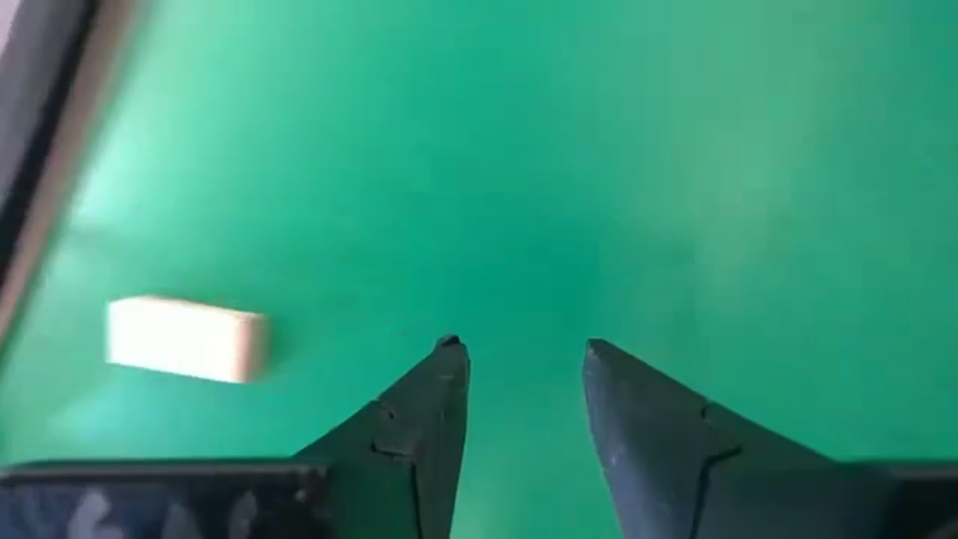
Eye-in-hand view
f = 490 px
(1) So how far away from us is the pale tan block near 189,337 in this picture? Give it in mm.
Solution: approx. 234 millimeters
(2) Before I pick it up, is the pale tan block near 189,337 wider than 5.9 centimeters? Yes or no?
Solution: no
